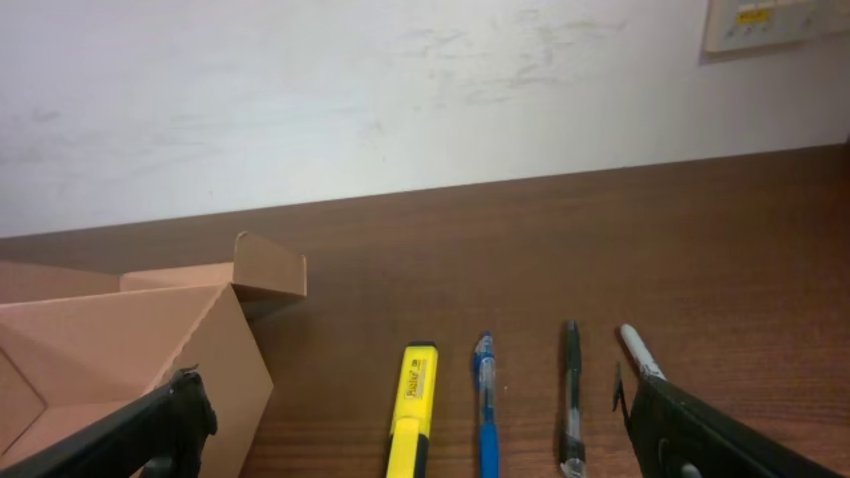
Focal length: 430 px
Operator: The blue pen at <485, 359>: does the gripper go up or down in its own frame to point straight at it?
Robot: In the end effector's frame, the vertical direction toward the blue pen at <485, 359> is down.
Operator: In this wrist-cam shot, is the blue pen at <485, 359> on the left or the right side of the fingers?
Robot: Relative to the end effector, the blue pen at <485, 359> falls on the right.
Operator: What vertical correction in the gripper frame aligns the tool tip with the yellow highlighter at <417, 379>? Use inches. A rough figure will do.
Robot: In gripper coordinates, the vertical correction needed to align with the yellow highlighter at <417, 379> is 6 inches down.
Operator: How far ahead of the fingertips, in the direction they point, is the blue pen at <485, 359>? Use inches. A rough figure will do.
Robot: Along the tool axis, the blue pen at <485, 359> sits beyond the tool tip by 7 inches.
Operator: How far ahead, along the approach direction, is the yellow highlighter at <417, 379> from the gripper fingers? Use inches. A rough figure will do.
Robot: The along-axis distance from the fingertips to the yellow highlighter at <417, 379> works out to 6 inches.
